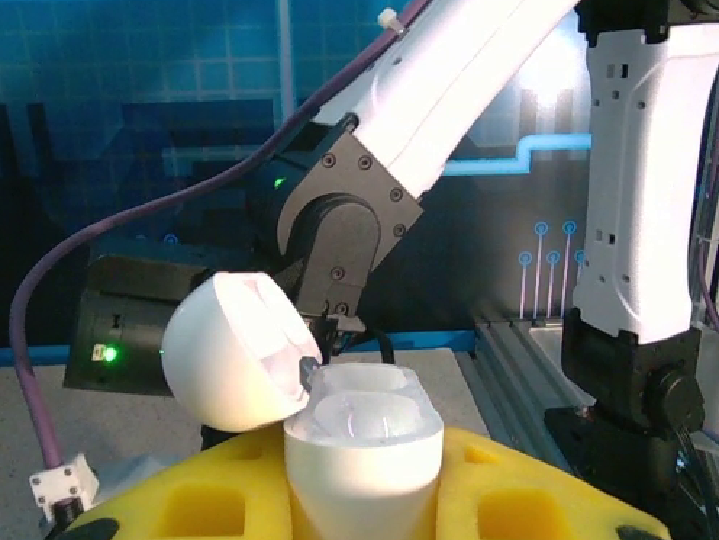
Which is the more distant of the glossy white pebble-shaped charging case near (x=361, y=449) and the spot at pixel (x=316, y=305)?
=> The spot at pixel (x=316, y=305).
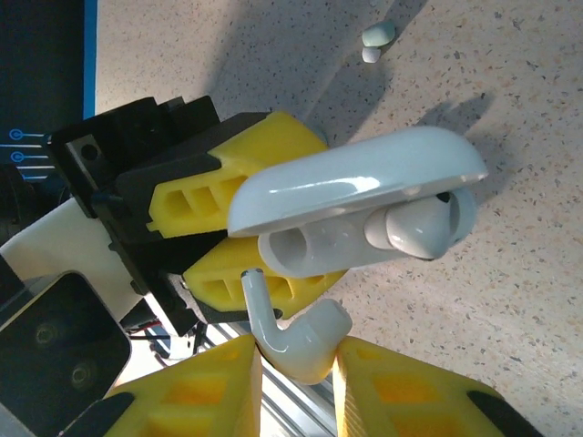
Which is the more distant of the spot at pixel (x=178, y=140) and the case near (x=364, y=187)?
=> The spot at pixel (x=178, y=140).
